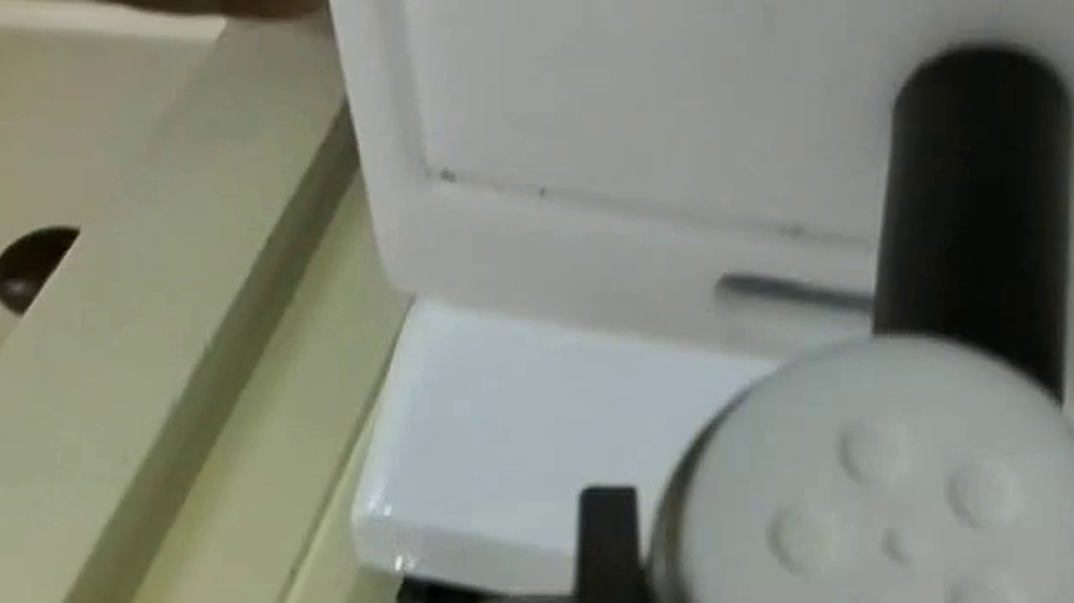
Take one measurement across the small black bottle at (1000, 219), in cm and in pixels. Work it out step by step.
Real span ≈ 3.8 cm
Edges: (883, 216), (1067, 222)
Span in the image = sqrt((1067 - 883)^2 + (222 - 216)^2) = 184 px
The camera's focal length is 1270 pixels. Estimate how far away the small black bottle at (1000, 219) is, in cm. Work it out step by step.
Depth = focal length * real span / span in the image = 1270 * 3.8 / 184 = 26.2 cm
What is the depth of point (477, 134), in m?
0.36
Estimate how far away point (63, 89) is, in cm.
87.4
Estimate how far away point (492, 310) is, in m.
0.41
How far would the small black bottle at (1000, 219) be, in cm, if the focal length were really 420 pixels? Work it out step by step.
Depth = focal length * real span / span in the image = 420 * 3.8 / 184 = 8.7 cm
